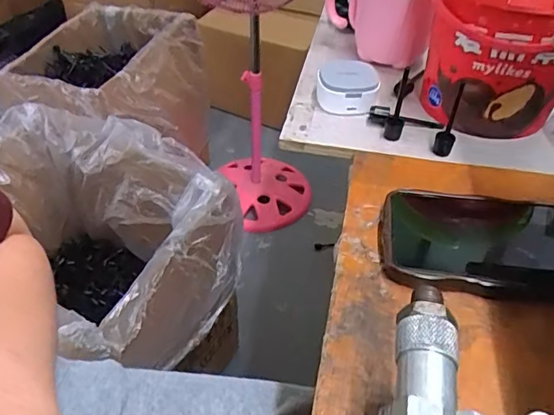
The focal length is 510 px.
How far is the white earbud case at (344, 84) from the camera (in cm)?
46.9
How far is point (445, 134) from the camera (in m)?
0.387
